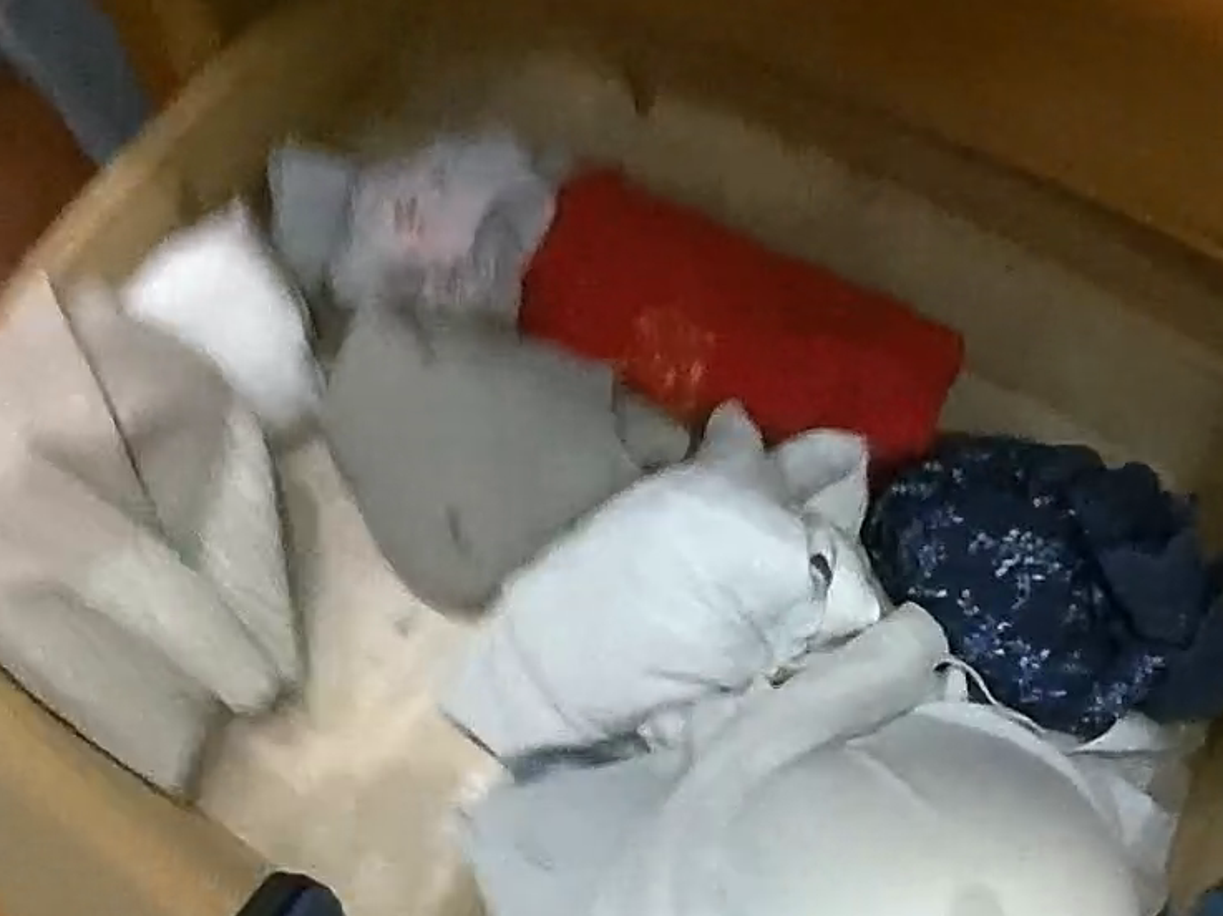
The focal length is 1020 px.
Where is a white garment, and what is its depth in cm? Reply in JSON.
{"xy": [729, 563], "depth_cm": 24.0}
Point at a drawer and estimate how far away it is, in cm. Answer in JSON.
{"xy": [65, 885], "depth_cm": 16.0}
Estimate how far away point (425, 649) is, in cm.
27.4
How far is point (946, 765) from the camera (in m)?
0.221
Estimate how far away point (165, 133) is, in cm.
25.3
